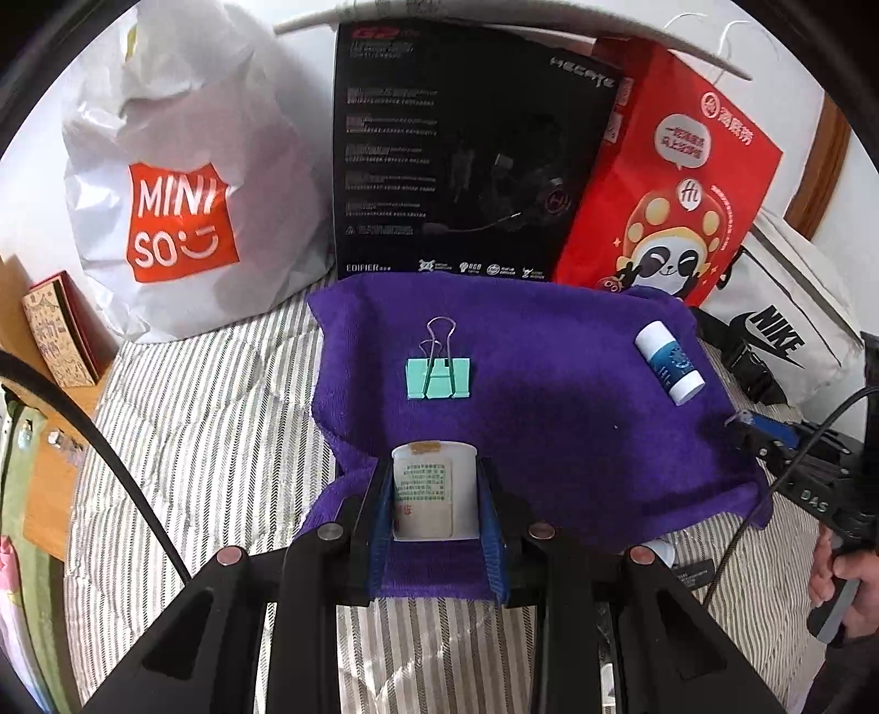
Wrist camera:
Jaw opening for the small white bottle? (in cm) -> 2.6 cm.
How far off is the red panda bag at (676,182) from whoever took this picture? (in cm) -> 20.3 cm.
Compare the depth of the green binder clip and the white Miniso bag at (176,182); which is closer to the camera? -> The white Miniso bag.
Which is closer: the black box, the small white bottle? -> The small white bottle.
